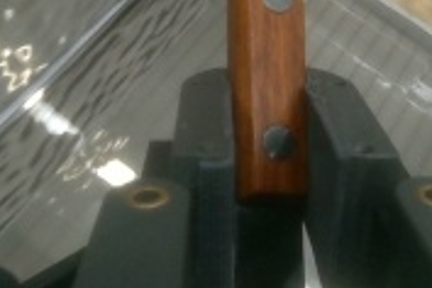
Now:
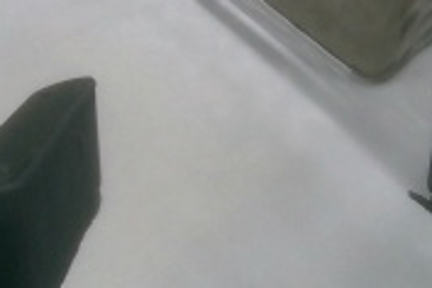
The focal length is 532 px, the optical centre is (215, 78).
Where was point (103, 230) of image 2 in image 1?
out of view
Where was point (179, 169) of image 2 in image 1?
out of view
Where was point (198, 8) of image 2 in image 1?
out of view
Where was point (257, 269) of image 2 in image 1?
out of view
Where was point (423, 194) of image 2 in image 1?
out of view
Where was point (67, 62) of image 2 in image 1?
out of view
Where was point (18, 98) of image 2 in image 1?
out of view
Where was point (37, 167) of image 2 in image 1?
on the gripper
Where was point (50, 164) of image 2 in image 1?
on the gripper
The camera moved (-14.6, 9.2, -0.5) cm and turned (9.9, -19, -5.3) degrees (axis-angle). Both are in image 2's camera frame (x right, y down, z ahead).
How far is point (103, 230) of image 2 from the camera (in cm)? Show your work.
In image 1: out of view, so can't triangulate
Estimated depth ≈ 20.0 cm
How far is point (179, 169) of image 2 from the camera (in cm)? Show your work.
In image 1: out of view, so can't triangulate
Estimated depth ≈ 21.2 cm
